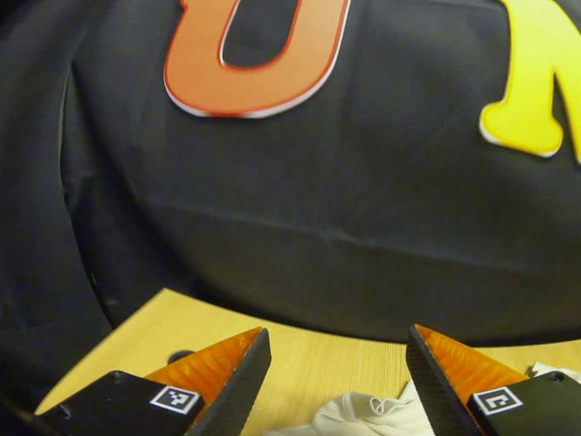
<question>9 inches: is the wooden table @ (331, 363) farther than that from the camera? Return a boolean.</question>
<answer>True</answer>
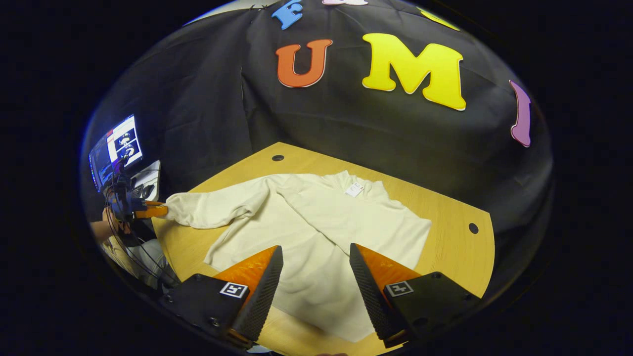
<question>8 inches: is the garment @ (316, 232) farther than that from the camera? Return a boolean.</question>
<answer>True</answer>
